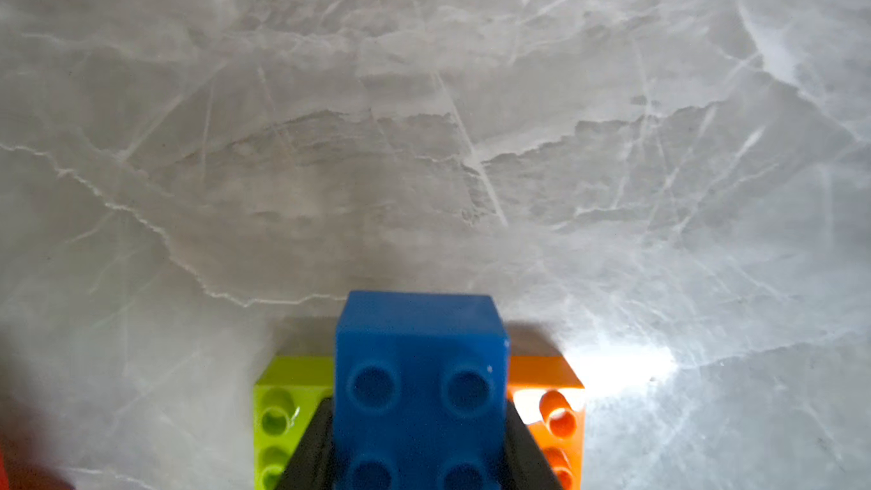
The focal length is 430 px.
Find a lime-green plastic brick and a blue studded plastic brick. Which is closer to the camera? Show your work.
Lime-green plastic brick: pixel (295, 382), depth ≈ 12.7 cm
Blue studded plastic brick: pixel (423, 348), depth ≈ 7.6 cm
Depths: 7.6 < 12.7
Closer to the camera: blue studded plastic brick
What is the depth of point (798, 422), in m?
0.142
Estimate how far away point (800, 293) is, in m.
0.140
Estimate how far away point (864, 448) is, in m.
0.142
